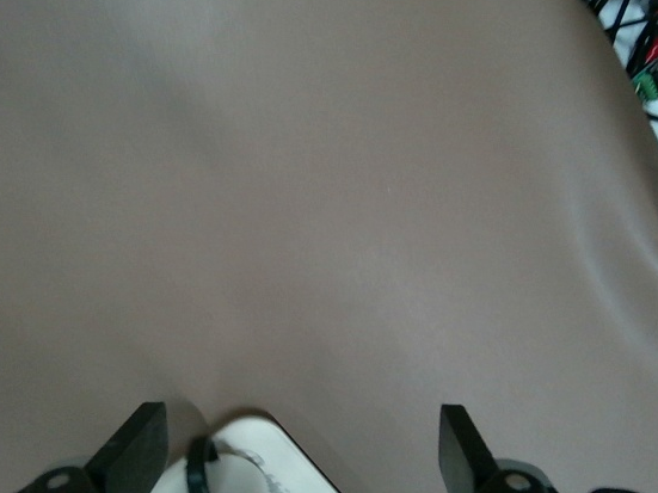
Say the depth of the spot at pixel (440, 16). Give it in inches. 15.3 in
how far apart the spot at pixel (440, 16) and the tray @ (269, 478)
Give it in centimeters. 44.1 cm
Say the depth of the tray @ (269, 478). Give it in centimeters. 43.2 cm
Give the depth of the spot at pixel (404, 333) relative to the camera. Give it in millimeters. 430 mm
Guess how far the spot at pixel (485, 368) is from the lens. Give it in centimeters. 44.8 cm
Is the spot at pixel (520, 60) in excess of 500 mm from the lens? no
